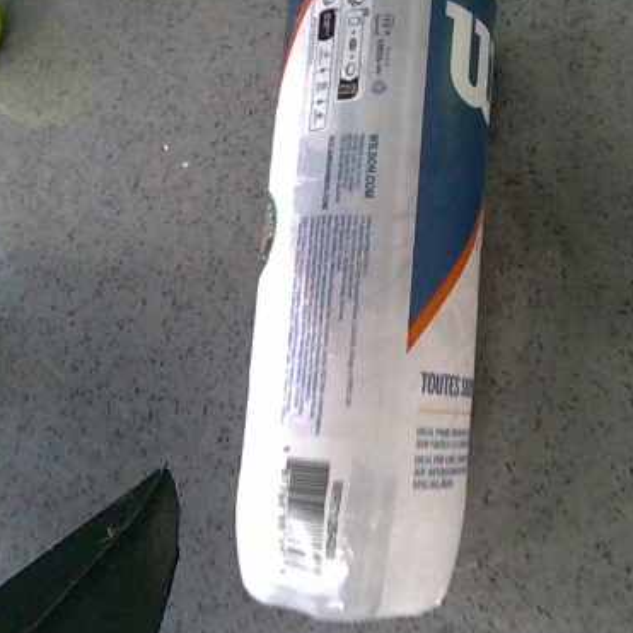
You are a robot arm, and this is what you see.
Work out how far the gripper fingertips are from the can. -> approx 10.8cm
